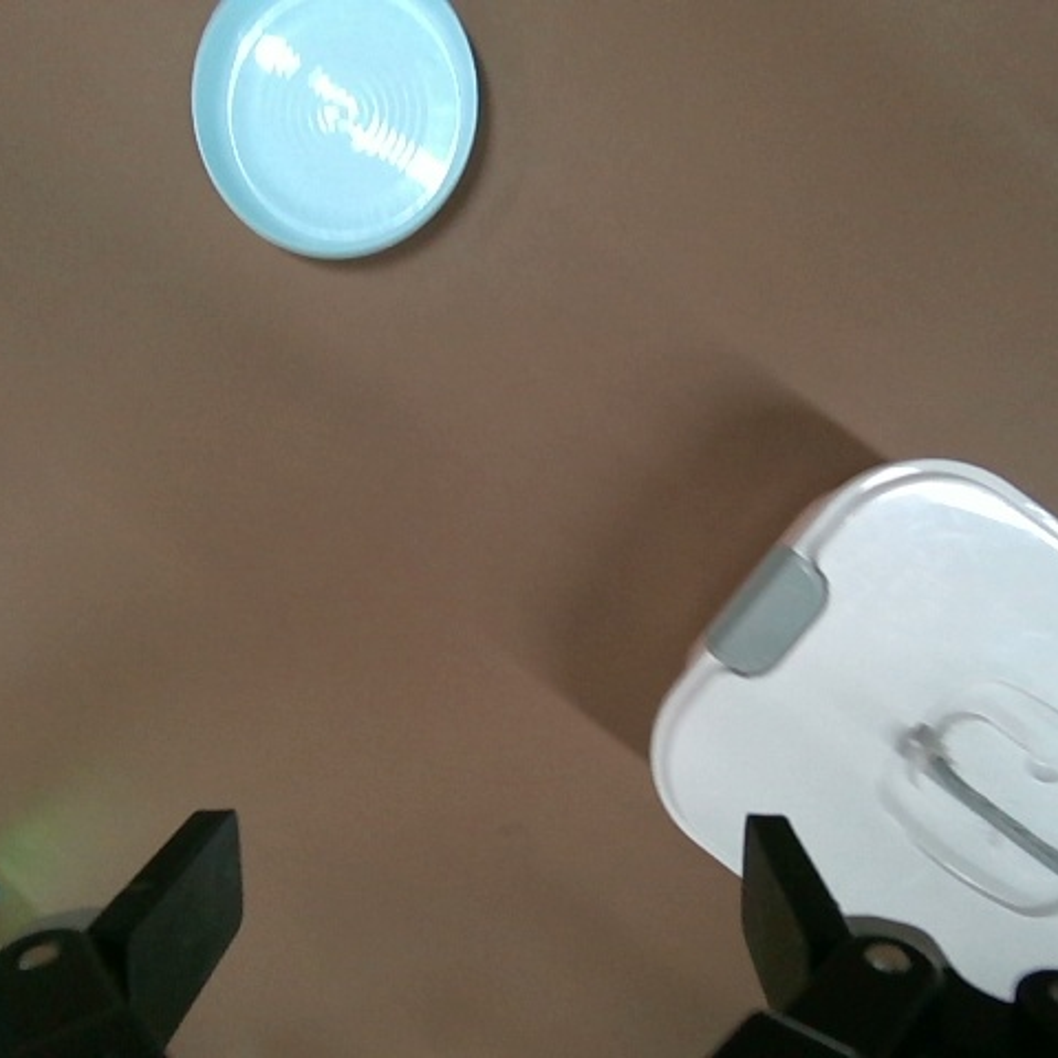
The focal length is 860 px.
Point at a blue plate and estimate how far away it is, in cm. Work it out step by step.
Pixel: (333, 104)
Endpoints: (197, 128), (474, 128)
Size in pixels = 474 - 197 = 277 px
Physical size ≈ 18.2 cm
Distance = focal length * physical size / size in pixels = 860 * 18.2 / 277 = 56.5 cm
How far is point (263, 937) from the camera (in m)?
0.65
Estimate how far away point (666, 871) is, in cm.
61.3
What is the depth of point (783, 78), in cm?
52.2
